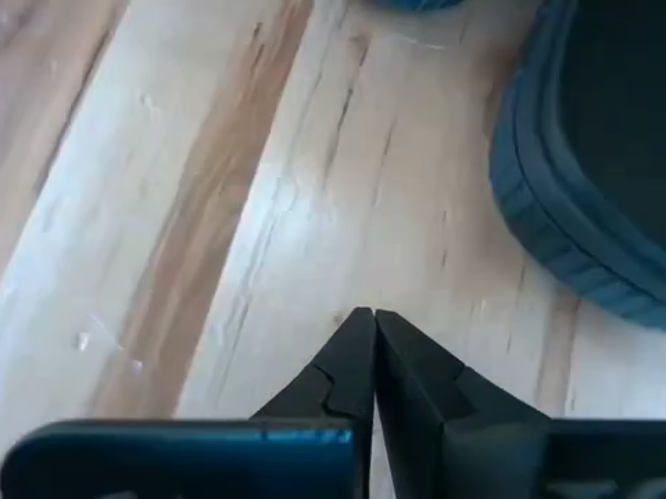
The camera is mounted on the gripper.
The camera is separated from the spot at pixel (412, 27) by 13.5 centimetres.
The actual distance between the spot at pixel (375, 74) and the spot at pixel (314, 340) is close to 7.7 centimetres.
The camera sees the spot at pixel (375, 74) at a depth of 12.9 centimetres.
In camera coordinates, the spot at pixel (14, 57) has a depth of 10.7 centimetres.
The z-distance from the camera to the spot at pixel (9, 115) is 10.4 centimetres.
